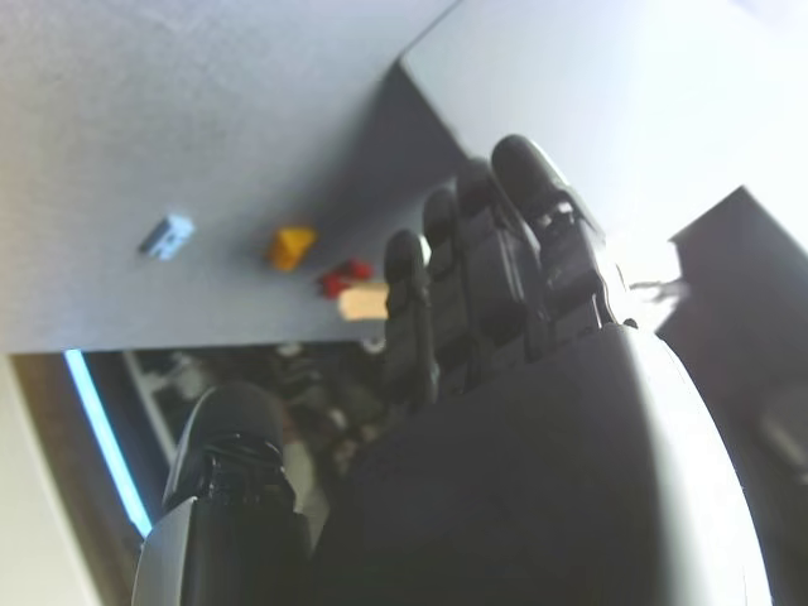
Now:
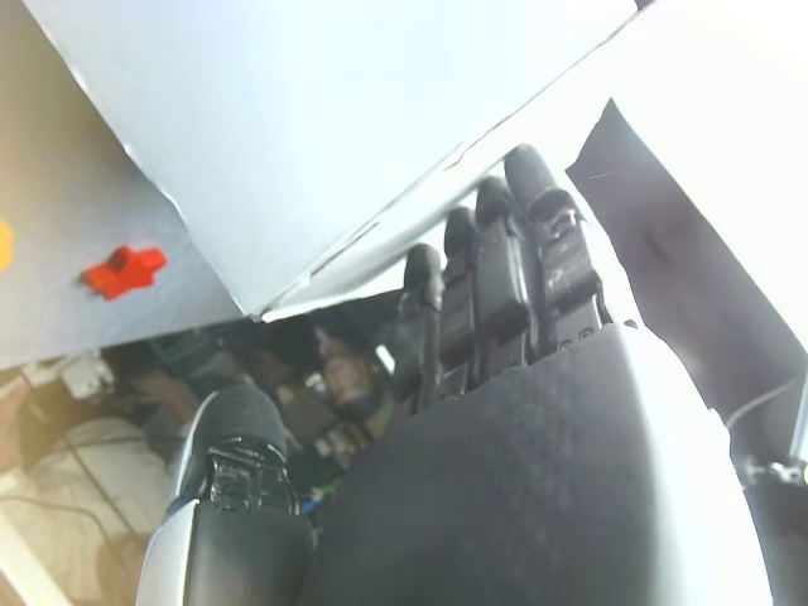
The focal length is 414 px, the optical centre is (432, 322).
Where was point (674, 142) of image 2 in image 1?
[782, 193]
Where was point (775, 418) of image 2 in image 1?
out of view
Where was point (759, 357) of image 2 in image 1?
out of view
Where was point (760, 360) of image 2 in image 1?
out of view
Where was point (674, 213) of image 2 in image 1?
[784, 256]
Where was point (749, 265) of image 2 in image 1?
out of view
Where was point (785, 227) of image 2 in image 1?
out of view
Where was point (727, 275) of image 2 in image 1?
out of view
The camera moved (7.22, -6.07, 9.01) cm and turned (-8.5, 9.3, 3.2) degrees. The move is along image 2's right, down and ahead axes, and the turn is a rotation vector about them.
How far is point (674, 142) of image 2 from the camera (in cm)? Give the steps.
Same point in image 1: (782, 193)
Lens distortion: small
With the camera's turn undone = (782, 193) rotated by (8.5, -9.3, -3.2) degrees = (687, 124)
Shift in y = 124 - 142 = -18 px
Pixels from centre = 124 - 322 = -198 px
Depth = (focal length · move down - pixels from centre · move ahead) / shift = (414 · (-6.07) - (-198) · 9.01) / (-18) = (-2512.98 - (-1783.98)) / (-18) = -729 / (-18) = 40.5 cm
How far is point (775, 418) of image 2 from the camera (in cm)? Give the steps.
Same point in image 1: out of view, so can't triangulate
Depth ≈ 44.3 cm
